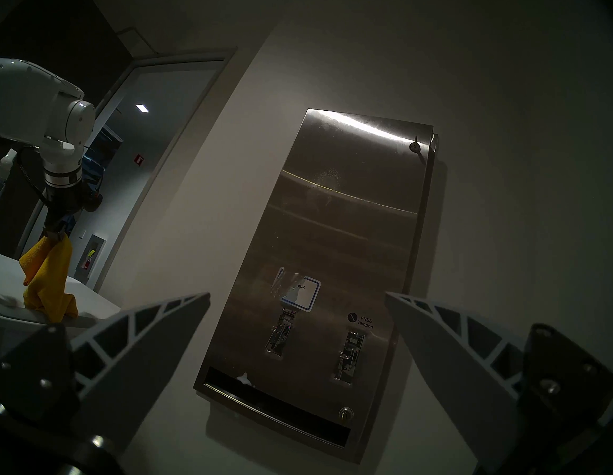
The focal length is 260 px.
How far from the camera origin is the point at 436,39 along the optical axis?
2.330ft

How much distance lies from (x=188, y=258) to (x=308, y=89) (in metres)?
0.579

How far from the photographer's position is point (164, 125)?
2883 millimetres

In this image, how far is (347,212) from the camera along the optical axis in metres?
0.507

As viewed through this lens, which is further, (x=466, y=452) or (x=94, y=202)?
(x=94, y=202)

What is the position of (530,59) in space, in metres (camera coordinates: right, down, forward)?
(0.720, -0.557, 0.626)

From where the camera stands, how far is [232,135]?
27.85 inches

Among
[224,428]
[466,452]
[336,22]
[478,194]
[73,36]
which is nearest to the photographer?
[466,452]

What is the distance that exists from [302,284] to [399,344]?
20.5 centimetres

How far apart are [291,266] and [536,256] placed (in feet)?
1.614

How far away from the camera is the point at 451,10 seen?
763 mm

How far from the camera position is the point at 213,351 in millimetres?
464

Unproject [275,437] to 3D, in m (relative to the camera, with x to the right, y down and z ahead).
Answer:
(-0.055, 0.364, 0.433)

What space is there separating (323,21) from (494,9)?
0.691 m

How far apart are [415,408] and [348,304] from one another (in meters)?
0.218

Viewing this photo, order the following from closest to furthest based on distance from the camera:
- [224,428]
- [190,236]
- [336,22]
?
[224,428], [190,236], [336,22]

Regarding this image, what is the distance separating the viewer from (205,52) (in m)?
1.389

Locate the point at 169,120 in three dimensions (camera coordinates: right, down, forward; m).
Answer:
(-1.602, -1.369, 2.773)

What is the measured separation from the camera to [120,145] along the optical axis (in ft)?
11.706

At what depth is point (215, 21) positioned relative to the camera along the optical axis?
56.55 inches

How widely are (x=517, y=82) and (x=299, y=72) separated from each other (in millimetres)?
652

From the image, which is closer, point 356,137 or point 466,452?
point 466,452

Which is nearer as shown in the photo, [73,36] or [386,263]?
[386,263]
